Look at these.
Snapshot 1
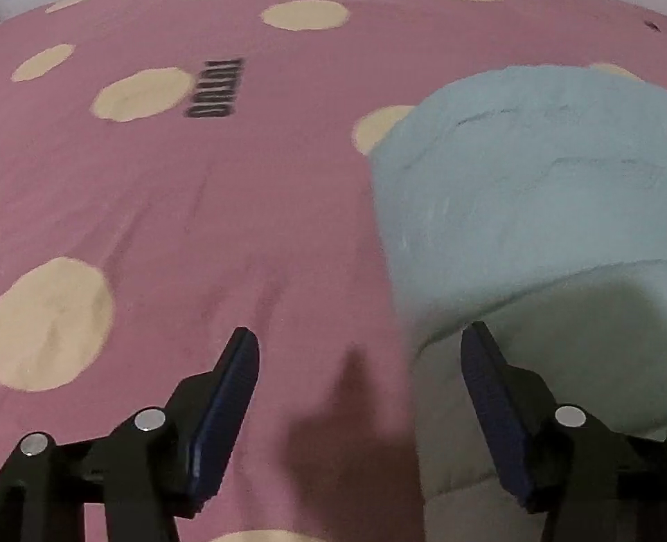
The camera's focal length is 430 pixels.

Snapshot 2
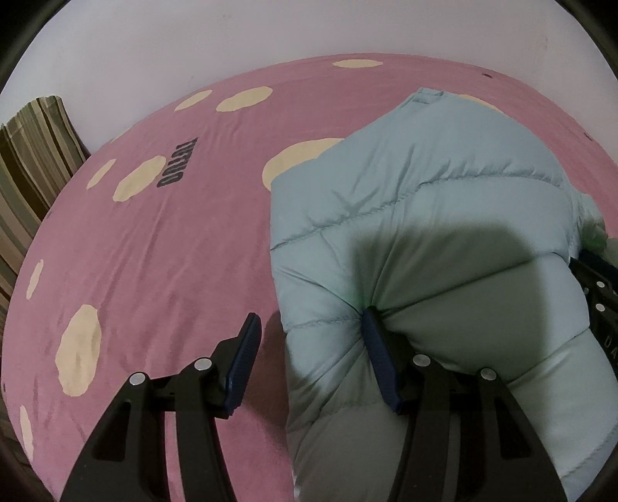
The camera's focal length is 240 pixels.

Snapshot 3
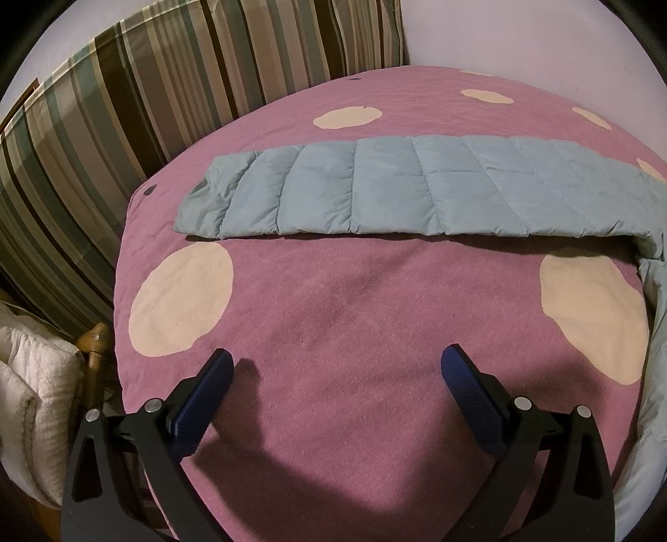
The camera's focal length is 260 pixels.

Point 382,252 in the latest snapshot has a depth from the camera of 14.0 cm.
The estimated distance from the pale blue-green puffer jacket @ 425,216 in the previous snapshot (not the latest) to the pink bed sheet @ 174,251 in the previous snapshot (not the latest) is 17.5 cm.
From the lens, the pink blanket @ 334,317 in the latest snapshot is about 12.1 cm away.
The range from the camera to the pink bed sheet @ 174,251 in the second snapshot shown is 16.6 cm.
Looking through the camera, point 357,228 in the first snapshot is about 25.8 cm away.
